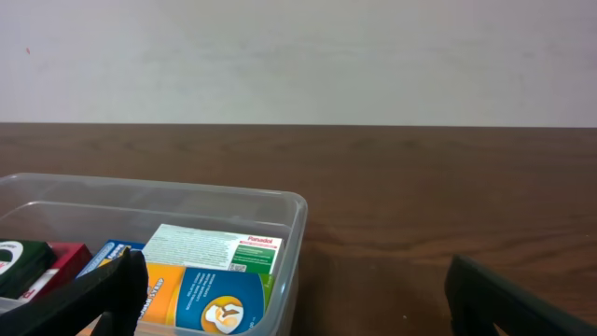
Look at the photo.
Is the surface at (154, 260) out past 20 cm from the camera?
[A] Yes
[B] No
A
How far into the scene is the surface at (593, 247), counting from the camera?
[A] 30.7 cm
[B] 19.4 cm
A
Which is at a greater distance from the camera, the surface at (79, 212) or the surface at (224, 26)?
[A] the surface at (79, 212)
[B] the surface at (224, 26)
B
Answer this for the image: the surface at (264, 237) closer to the camera than the surface at (297, 42)?
[A] No
[B] Yes
B
Q: distance between the surface at (297, 42) and the surface at (153, 90)?
[A] 32.1 cm
[B] 68.6 cm
[C] 15.0 cm
[D] 146.9 cm
A
Tell me the distance between the camera and the surface at (153, 90).
[A] 18.1 cm
[B] 9.7 cm
[C] 63.2 cm
[D] 33.8 cm
C
Give the 3D distance separating the surface at (79, 212) and the surface at (154, 260).
[A] 13.2 cm
[B] 9.3 cm
A
